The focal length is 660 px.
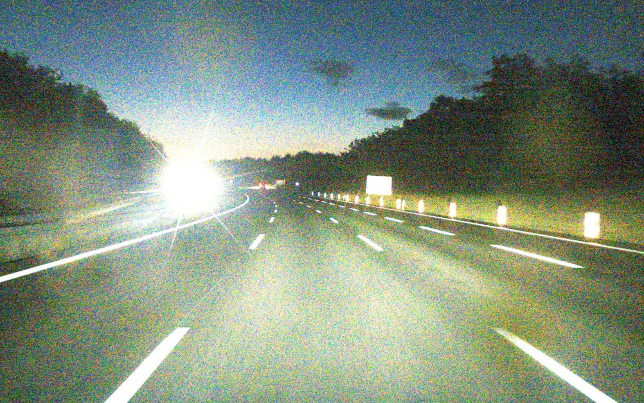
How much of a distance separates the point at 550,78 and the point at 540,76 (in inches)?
32.9

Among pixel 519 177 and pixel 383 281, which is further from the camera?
pixel 519 177

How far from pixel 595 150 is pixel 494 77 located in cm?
2812

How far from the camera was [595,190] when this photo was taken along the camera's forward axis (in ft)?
118

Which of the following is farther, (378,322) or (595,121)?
(595,121)

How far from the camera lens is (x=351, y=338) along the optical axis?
7.16 metres

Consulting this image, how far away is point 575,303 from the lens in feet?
31.2

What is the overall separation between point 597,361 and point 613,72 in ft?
145

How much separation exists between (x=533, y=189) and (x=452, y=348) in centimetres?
4052

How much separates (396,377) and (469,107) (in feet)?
223

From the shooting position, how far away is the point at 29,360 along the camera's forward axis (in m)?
6.24

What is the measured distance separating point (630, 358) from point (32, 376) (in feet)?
17.9

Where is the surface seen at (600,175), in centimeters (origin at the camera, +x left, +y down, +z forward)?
(-1551, -135, 3637)

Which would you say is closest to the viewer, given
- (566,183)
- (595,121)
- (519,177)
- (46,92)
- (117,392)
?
(117,392)

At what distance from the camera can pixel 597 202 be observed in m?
33.8

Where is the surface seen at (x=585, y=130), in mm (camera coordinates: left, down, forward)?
(-14842, -3790, 36699)

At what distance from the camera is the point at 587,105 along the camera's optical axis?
4128 centimetres

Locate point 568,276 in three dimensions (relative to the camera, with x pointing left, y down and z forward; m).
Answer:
(-4.84, 1.40, 12.85)

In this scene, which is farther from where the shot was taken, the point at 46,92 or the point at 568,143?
the point at 46,92

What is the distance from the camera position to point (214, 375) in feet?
18.4

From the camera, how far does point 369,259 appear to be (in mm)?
15845

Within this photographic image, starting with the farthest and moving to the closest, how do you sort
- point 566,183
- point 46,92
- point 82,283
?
point 46,92 → point 566,183 → point 82,283

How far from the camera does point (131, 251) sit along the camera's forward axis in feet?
57.3
